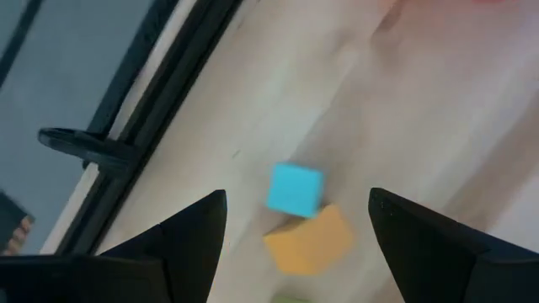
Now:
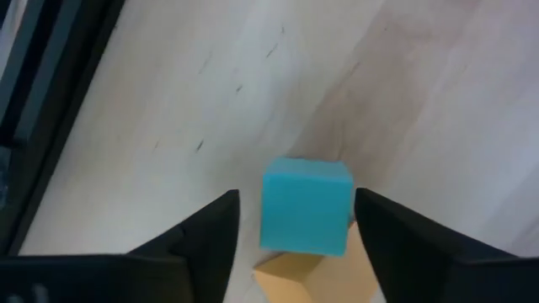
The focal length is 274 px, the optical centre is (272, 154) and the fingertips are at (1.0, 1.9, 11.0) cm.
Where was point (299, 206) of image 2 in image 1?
[290, 185]
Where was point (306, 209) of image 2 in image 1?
[294, 187]
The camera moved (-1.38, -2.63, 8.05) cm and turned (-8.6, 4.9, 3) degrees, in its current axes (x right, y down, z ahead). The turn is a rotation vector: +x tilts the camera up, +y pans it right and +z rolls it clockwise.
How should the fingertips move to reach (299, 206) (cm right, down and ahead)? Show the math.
In image 1: (290, 185)
Lens distortion: small
With the camera's turn undone = (290, 185) rotated by (8.6, -4.9, -3) degrees = (267, 143)
Disparity in y = 143 - 206 = -63 px
Pixels from centre = 143 - 154 = -11 px
Depth = (focal length * move down - pixels from centre * move ahead) / disparity = (274 * (-2.63) - (-11) * 8.05) / (-63) = (-720.62 - (-88.55)) / (-63) = -632.07 / (-63) = 10.0 cm
Right of the camera = (x - centre x) * depth / focal length = (299 - 272) * 10.0 / 274 = 1.0 cm
Down from the camera = (y - centre y) * depth / focal length = (206 - 154) * 10.0 / 274 = 1.9 cm
Offset = (right, down, depth) - fingertips = (1.0, 1.9, 10.0) - (1.0, 1.9, 11.0) = (0.0, 0.0, -1.0) cm
Between the fingers? yes
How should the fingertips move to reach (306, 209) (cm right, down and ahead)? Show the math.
In image 1: (294, 187)
Lens distortion: small
With the camera's turn undone = (294, 187) rotated by (8.6, -4.9, -3) degrees = (271, 145)
Disparity in y = 145 - 209 = -64 px
Pixels from centre = 145 - 154 = -9 px
Depth = (focal length * move down - pixels from centre * move ahead) / disparity = (274 * (-2.63) - (-9) * 8.05) / (-64) = (-720.62 - (-72.45)) / (-64) = -648.17 / (-64) = 10.1 cm
Right of the camera = (x - centre x) * depth / focal length = (306 - 272) * 10.1 / 274 = 1.3 cm
Down from the camera = (y - centre y) * depth / focal length = (209 - 154) * 10.1 / 274 = 2.0 cm
Offset = (right, down, depth) - fingertips = (1.3, 2.0, 10.1) - (1.0, 1.9, 11.0) = (0.3, 0.1, -0.9) cm
Between the fingers? yes
